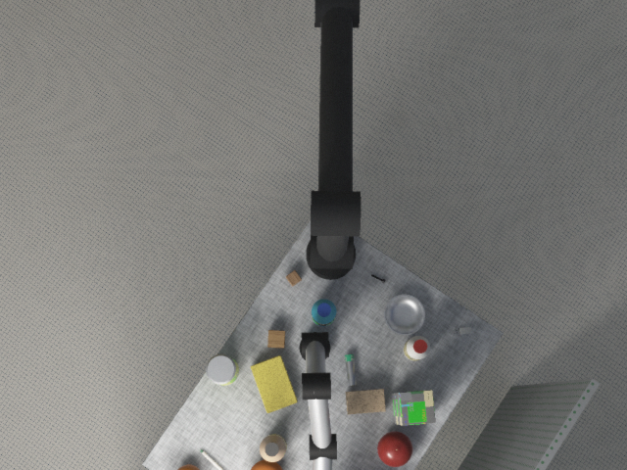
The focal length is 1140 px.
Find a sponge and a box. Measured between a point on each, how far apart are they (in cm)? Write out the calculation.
Sponge: at (273, 384), depth: about 256.6 cm
Box: at (413, 407), depth: about 238.2 cm
Offset in the image plane: about 29.9 cm
Depth offset = 256.6 - 238.2 = 18.4 cm
Total distance = sqrt(offset in the image plane^2 + depth offset^2) = sqrt(29.9^2 + 18.4^2) = 35.1 cm
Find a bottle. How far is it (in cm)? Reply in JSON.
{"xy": [323, 312], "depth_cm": 250.2}
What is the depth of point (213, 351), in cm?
352.5
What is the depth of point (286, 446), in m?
2.537
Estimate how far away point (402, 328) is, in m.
2.619
